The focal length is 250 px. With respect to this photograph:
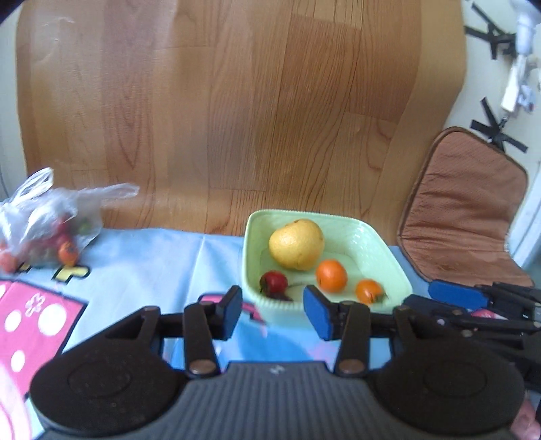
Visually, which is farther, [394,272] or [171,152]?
[171,152]

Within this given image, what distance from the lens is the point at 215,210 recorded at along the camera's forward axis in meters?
0.387

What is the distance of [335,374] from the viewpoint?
59mm

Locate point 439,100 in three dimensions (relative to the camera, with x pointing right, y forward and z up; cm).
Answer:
(24.4, 28.3, 20.0)

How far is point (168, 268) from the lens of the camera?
28.6 cm

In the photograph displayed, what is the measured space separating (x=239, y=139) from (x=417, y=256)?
33.8cm

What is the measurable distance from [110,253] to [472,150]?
60.2 cm

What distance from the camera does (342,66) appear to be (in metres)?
0.262

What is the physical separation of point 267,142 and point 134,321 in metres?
0.304

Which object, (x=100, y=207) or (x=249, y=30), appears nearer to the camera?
(x=249, y=30)

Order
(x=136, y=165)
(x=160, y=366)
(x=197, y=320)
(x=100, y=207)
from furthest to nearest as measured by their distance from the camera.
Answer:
(x=136, y=165), (x=100, y=207), (x=197, y=320), (x=160, y=366)

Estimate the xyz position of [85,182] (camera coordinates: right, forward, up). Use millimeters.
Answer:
(-343, 348, 89)

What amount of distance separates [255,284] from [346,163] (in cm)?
23.6

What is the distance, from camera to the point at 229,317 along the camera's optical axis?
10.8 cm

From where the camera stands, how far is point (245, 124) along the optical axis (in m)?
0.316

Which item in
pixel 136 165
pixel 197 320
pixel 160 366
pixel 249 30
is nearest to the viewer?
pixel 160 366

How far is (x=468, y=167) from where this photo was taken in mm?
347

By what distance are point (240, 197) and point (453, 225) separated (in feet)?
1.359

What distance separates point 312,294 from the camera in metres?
0.128

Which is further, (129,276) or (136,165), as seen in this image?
(136,165)

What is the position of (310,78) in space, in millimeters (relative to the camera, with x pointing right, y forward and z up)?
(43, 274, 196)

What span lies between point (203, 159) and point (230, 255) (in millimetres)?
146

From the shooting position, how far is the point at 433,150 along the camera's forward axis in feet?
1.127
